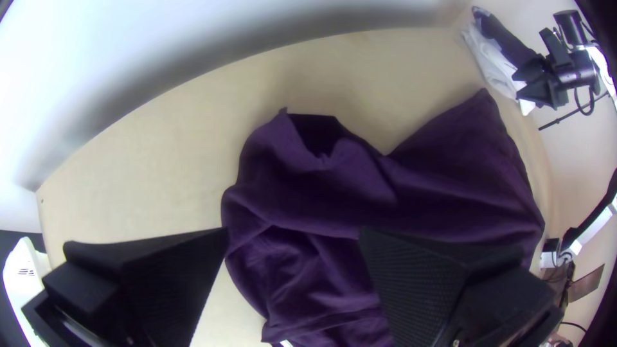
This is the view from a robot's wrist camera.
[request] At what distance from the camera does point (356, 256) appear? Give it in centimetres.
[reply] 19.7
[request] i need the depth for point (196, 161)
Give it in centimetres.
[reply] 22.0
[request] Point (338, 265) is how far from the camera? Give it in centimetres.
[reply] 19.2
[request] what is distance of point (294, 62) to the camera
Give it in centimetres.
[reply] 26.1
